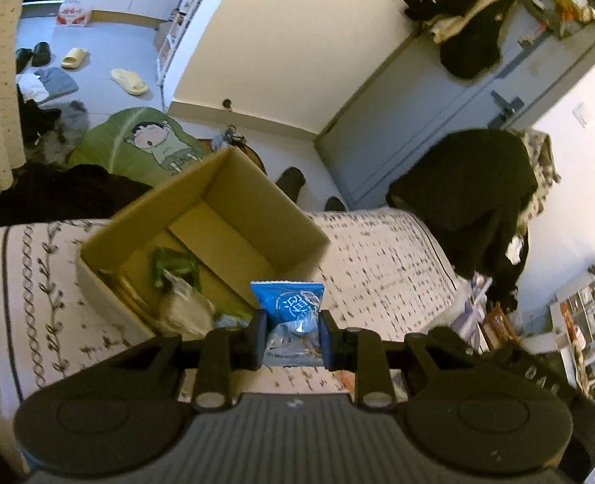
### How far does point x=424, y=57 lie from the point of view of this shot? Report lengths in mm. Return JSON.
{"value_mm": 1093}

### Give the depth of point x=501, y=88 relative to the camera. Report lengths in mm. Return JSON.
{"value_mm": 847}

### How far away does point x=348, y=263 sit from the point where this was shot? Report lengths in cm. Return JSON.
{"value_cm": 45.4}

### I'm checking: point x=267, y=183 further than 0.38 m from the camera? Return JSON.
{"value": false}

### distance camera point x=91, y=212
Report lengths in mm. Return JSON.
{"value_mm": 598}

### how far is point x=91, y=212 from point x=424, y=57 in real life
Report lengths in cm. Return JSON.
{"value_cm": 151.6}

